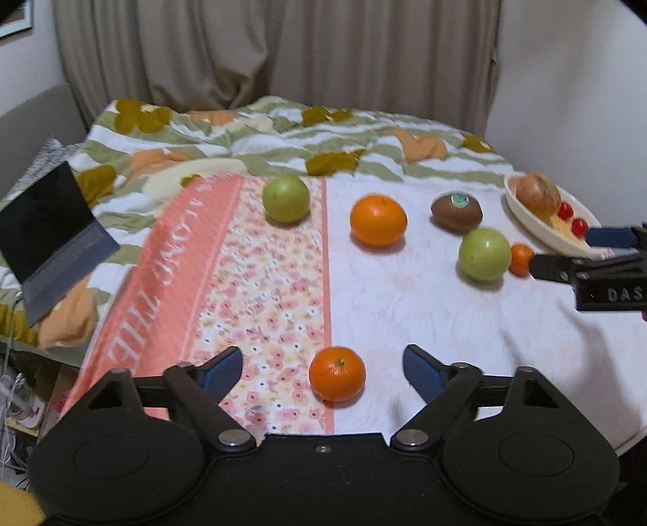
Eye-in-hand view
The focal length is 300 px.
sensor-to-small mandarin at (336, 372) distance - 18.1 centimetres
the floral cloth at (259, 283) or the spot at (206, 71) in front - the floral cloth at (259, 283)
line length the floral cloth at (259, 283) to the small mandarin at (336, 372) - 11.8 centimetres
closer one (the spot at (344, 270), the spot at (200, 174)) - the spot at (344, 270)
